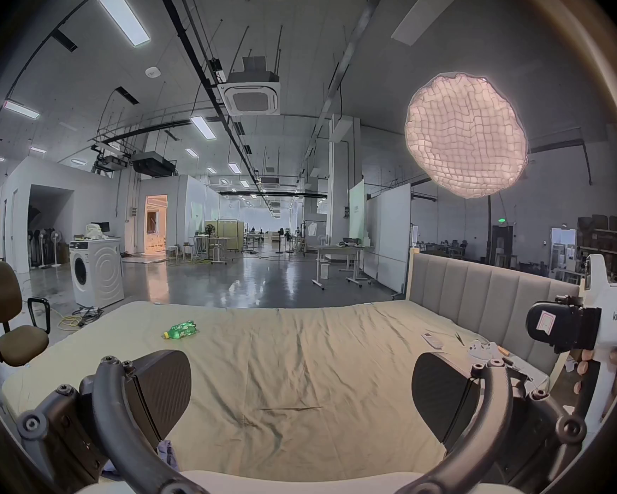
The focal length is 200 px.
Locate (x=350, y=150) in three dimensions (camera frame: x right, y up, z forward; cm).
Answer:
(143.9, 333.6, 633.7)

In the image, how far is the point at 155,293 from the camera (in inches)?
100.05

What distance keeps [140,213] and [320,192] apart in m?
7.084

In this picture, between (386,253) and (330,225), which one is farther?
(330,225)

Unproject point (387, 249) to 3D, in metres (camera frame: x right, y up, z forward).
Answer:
(1.457, -0.035, 3.531)

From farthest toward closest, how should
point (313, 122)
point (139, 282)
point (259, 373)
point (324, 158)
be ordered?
point (324, 158) > point (313, 122) > point (139, 282) > point (259, 373)

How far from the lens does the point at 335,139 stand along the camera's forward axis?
493.0 centimetres

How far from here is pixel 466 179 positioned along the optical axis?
1.045 m

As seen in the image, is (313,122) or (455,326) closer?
(455,326)

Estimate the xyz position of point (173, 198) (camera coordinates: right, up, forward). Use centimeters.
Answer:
(-481.6, 179.7, 606.4)

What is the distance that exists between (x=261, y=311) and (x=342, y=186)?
19.370ft

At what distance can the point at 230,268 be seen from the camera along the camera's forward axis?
489.9 centimetres

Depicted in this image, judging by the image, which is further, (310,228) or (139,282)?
(310,228)

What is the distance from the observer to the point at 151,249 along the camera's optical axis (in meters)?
5.936

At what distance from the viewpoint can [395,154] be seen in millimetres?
7465

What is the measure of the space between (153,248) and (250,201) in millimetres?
4153

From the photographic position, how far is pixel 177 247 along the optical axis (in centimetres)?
553.7

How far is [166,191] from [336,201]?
19.908 feet

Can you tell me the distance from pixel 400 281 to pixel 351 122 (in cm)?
369.5

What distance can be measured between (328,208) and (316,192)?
1.588 metres

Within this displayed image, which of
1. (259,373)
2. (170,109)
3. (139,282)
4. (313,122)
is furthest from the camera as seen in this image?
(313,122)

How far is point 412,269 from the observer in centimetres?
132.8

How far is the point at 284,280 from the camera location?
3.981 m
